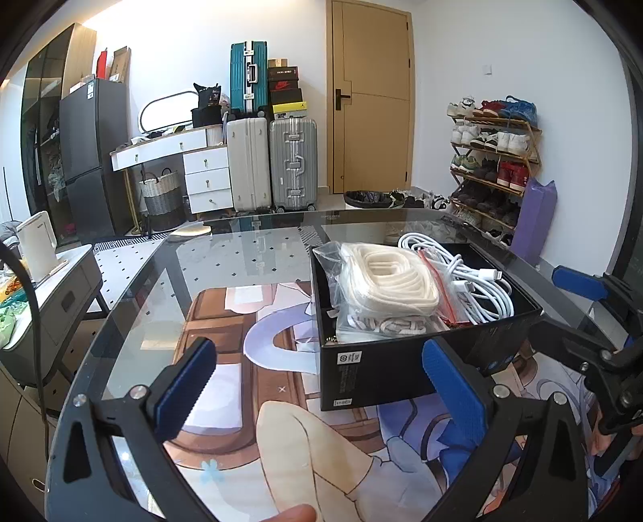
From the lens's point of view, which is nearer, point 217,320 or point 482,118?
point 217,320

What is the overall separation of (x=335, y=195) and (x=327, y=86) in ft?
3.549

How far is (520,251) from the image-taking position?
1.079m

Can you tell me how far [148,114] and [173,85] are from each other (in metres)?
0.330

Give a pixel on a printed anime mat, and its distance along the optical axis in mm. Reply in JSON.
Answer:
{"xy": [249, 406], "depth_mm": 157}

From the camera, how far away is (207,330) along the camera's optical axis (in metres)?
0.225

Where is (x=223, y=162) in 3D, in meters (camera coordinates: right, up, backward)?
(-0.701, 0.757, -1.577)

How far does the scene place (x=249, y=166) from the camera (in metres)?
1.627

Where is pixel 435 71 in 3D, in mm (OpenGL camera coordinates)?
(1072, 1834, -1576)

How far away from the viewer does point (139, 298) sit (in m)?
0.269

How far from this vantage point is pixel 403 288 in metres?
0.144

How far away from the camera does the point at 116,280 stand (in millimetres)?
1073

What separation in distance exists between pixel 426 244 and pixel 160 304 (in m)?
0.311

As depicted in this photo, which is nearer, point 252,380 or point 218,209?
point 252,380

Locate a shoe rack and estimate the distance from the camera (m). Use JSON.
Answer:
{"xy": [494, 161], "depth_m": 1.232}

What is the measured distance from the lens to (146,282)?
0.304 meters

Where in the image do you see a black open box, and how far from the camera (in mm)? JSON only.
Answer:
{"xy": [402, 372], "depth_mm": 137}

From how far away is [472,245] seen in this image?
0.228 m

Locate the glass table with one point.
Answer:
[153, 305]

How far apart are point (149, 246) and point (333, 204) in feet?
4.976

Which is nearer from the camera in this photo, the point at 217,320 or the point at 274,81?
the point at 217,320
